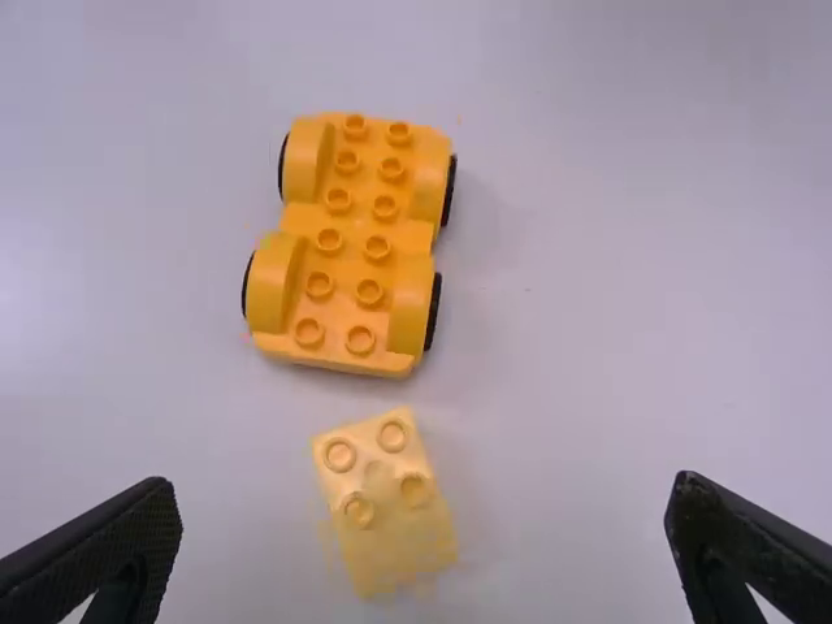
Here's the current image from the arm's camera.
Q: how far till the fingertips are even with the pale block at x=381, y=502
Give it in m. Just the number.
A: 0.039
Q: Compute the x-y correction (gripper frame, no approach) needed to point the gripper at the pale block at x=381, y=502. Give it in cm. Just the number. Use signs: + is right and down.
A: (-1.1, 4.0)
